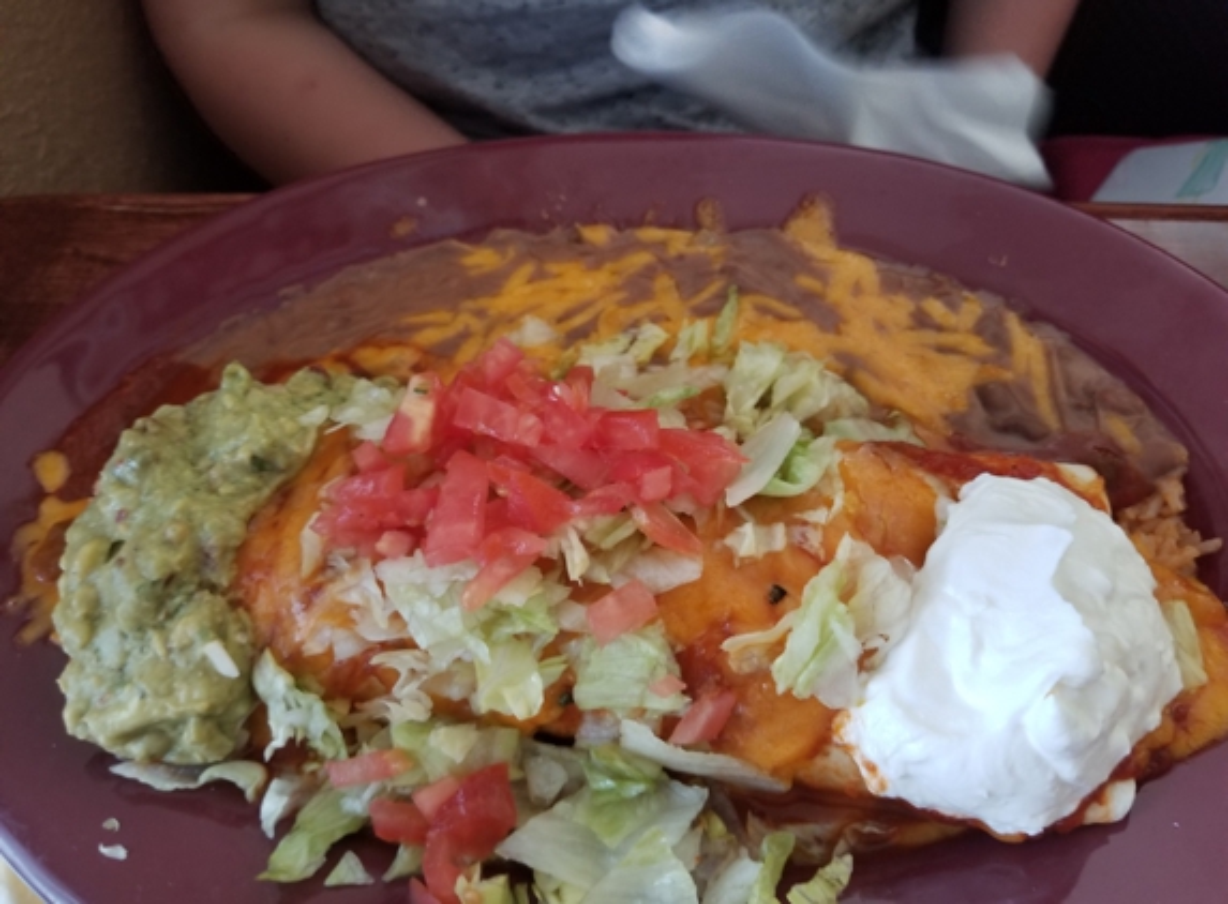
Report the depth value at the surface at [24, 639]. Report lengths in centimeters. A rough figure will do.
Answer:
approximately 38 centimeters
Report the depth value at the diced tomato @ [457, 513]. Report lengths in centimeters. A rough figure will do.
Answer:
approximately 37 centimeters
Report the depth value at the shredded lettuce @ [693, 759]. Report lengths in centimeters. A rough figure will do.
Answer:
approximately 37 centimeters
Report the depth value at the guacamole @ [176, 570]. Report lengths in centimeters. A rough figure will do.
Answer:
approximately 37 centimeters
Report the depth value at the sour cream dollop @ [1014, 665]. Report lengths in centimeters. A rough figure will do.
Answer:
approximately 35 centimeters
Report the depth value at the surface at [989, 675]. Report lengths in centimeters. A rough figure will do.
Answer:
approximately 36 centimeters
